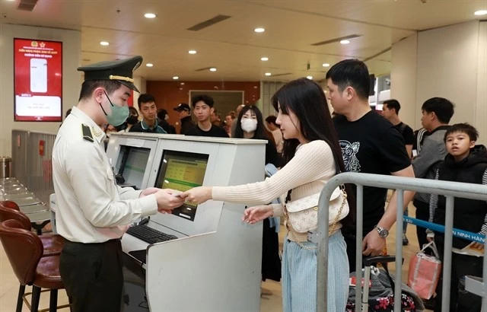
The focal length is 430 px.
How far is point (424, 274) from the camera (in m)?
2.961
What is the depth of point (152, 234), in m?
2.322
